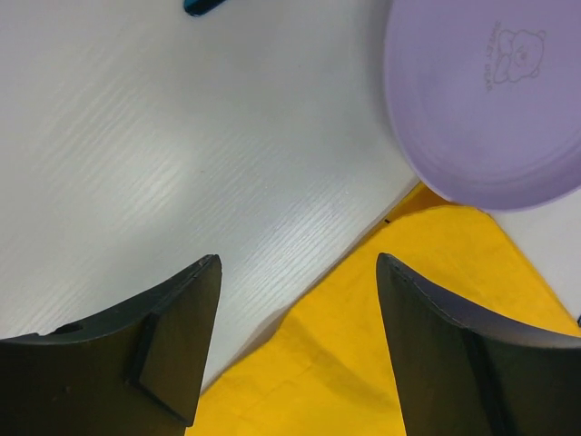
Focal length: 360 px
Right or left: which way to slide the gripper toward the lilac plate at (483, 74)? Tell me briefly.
Right, judging by the image.
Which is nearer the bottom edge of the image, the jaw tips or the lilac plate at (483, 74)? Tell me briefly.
The jaw tips are closer to the bottom edge than the lilac plate at (483, 74).
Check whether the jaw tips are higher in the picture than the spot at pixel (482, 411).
Yes.
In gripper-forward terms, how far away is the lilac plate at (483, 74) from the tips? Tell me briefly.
Close to 13.7 cm.
